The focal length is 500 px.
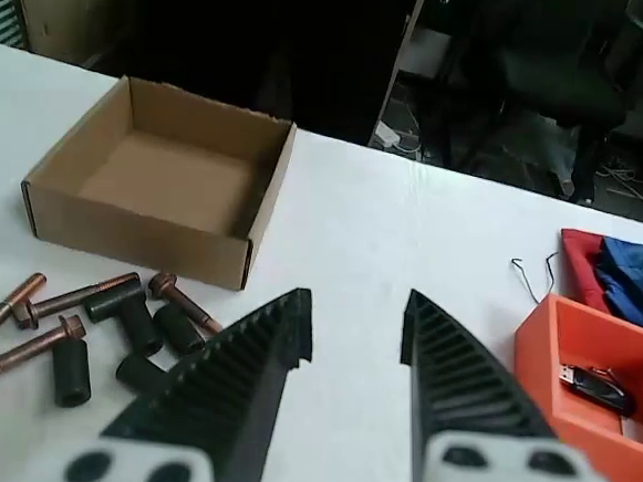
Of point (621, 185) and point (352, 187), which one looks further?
point (621, 185)

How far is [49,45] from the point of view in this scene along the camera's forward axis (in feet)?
3.985

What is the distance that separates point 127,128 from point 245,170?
0.107 meters

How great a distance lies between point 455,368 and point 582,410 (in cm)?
29.4

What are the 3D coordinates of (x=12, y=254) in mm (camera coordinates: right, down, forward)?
(-199, 9, 330)

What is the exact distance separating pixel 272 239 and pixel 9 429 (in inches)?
7.91

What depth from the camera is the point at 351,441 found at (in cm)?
29.5

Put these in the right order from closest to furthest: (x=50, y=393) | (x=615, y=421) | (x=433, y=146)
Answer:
1. (x=50, y=393)
2. (x=615, y=421)
3. (x=433, y=146)

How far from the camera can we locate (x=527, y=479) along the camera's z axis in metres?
0.071

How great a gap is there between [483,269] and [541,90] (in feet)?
3.839

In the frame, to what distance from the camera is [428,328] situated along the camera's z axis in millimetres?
115

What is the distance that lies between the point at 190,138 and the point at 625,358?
390 millimetres

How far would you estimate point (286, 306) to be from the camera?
5.02 inches

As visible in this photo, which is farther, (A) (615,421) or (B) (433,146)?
(B) (433,146)

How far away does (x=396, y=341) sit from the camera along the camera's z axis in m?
0.349

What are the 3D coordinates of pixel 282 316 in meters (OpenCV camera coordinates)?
(-0.009, 0.019, 0.123)

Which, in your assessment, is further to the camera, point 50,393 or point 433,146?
point 433,146

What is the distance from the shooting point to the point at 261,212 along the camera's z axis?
33.8 centimetres

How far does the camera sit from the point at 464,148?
5.643 feet

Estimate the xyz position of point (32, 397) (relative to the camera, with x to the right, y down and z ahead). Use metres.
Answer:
(-0.154, 0.084, 0.274)

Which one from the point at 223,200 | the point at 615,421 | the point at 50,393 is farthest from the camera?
the point at 223,200

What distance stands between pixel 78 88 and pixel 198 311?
275 mm

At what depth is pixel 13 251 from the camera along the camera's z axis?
0.331m
